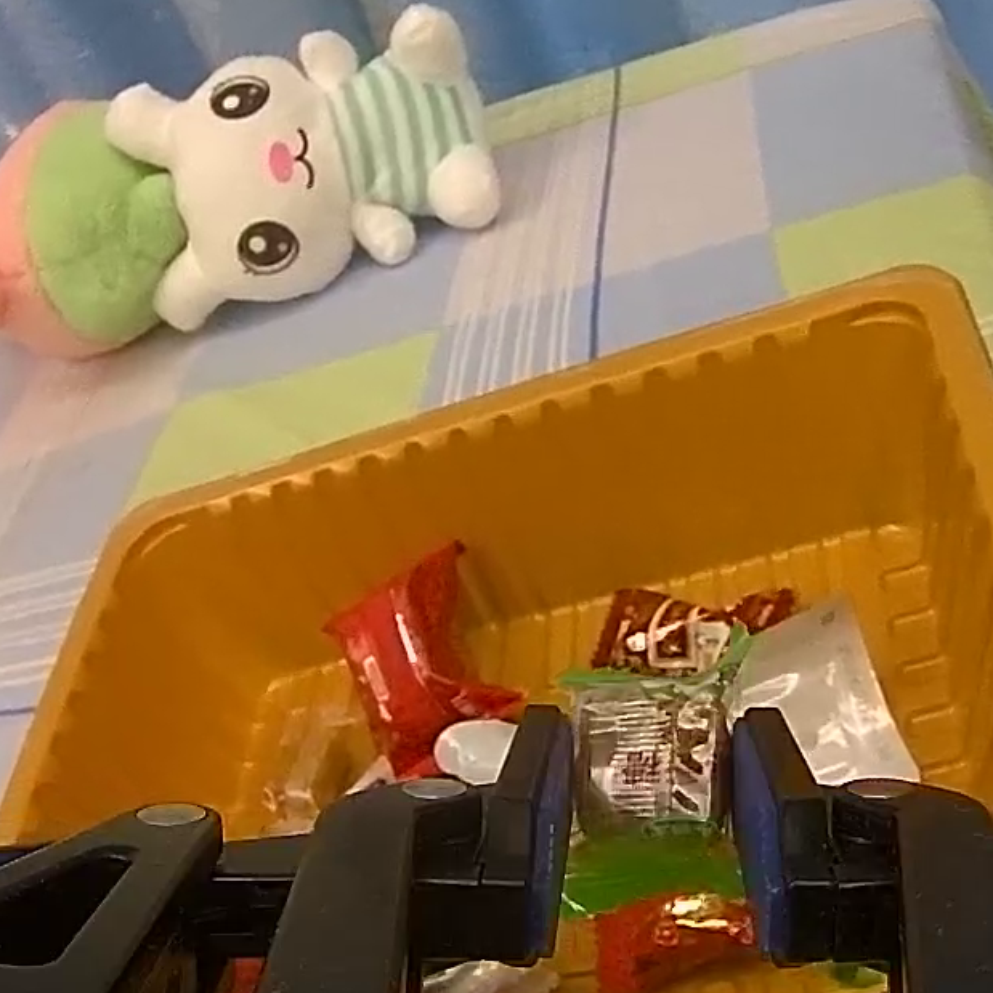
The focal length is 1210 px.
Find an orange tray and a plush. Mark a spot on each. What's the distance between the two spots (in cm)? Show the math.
Orange tray: at (826, 443), depth ≈ 33.1 cm
Plush: at (310, 161), depth ≈ 54.9 cm
Offset across the image ≈ 25.2 cm
Depth offset = 54.9 - 33.1 = 21.8 cm
Straight-line distance = √(offset across the image² + depth offset²) = √(25.2² + 21.8²) = 33.3 cm
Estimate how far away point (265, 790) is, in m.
0.343
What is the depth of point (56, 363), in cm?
65.5
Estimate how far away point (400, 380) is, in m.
0.495
